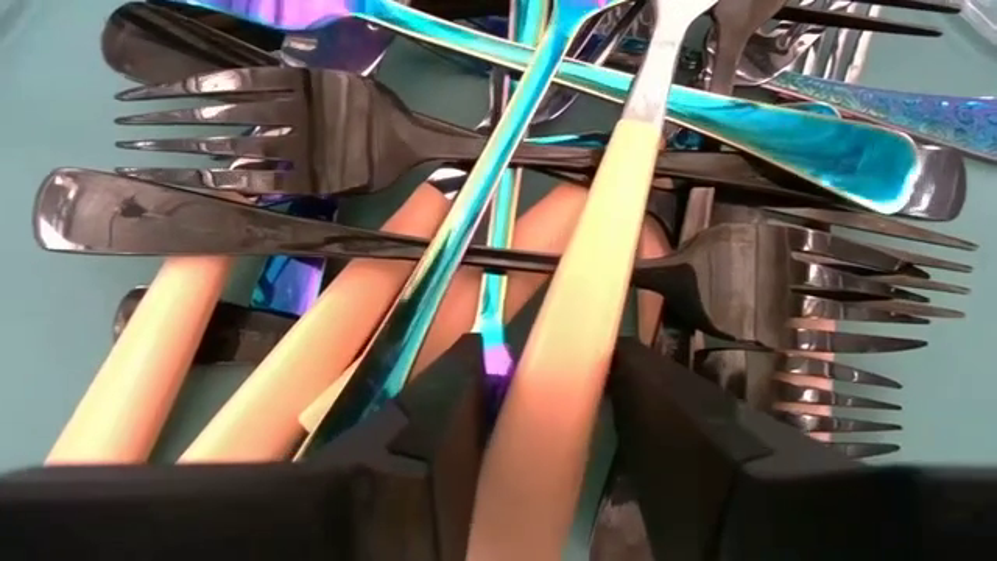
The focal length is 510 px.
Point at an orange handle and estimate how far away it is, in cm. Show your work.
Pixel: (112, 429)
Opposite edges: (114, 346), (180, 386)
Apparent size = sqrt((180 - 114)**2 + (386 - 346)**2) = 77 px
Real size ~ 1.6 cm
Distance = focal length * real size / apparent size = 510 * 1.6 / 77 = 10.6 cm
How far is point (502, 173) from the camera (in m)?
0.109
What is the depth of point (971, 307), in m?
0.140
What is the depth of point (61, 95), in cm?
13.5
